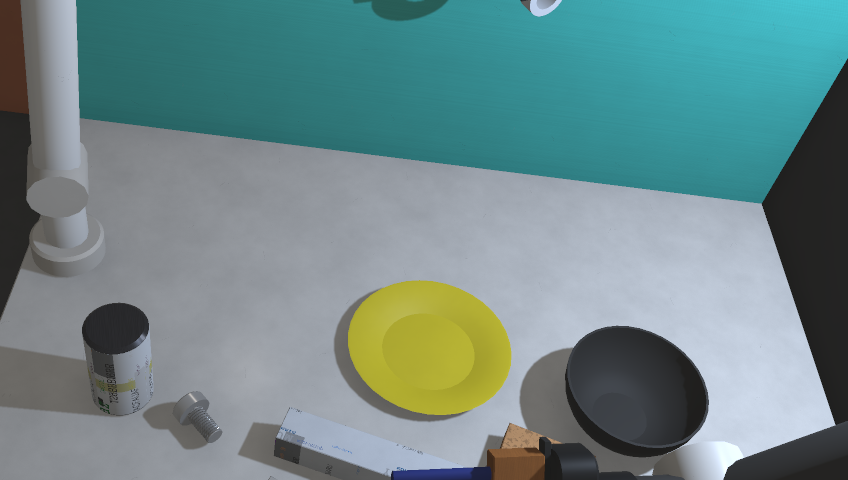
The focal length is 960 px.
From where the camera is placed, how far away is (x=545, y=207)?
1.392 metres

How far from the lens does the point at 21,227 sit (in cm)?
242.5

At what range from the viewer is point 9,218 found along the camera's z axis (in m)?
2.439

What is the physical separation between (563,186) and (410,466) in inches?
22.14

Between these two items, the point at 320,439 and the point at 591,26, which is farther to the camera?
the point at 591,26

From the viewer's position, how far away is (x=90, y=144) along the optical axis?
1328 millimetres

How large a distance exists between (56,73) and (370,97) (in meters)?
0.468

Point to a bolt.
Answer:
(197,415)

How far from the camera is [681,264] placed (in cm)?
135.8

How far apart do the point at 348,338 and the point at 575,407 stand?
0.917 feet

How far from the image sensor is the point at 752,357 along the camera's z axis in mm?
1261

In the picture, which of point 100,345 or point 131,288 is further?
point 131,288

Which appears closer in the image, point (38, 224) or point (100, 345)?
point (100, 345)

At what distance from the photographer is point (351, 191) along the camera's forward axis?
1349 mm

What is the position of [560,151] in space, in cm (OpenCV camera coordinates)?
(19.9, -12.9, 140.1)

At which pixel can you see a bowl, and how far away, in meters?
[635,391], 1.183 meters

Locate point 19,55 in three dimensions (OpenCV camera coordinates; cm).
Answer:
(-107.5, -49.0, 255.5)

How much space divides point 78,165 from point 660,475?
2.319 feet

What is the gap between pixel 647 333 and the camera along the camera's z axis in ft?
3.818
